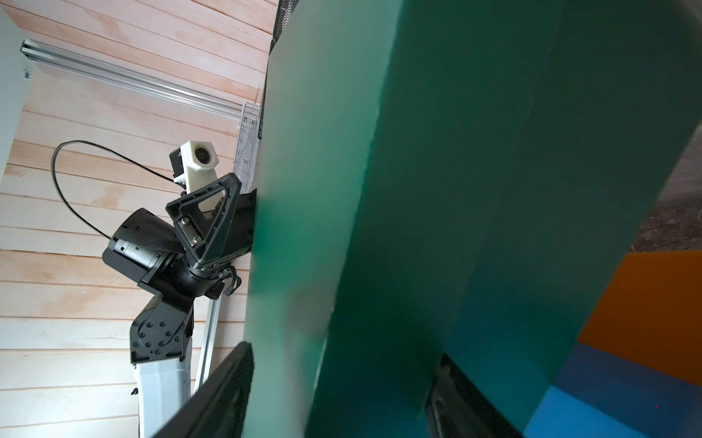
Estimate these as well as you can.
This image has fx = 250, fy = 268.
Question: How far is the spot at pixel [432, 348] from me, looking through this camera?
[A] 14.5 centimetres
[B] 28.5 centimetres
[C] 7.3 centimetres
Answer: [C]

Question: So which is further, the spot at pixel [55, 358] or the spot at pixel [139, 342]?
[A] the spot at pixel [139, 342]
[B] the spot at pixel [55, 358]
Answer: [B]

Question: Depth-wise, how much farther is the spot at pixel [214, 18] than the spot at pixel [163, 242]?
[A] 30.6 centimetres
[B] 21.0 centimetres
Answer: [B]

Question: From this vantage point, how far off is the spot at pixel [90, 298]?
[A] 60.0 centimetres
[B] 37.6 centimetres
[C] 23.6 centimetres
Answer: [A]

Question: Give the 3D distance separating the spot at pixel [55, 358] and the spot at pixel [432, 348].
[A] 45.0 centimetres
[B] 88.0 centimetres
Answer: [B]

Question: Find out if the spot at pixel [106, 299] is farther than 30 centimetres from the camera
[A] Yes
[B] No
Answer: [A]

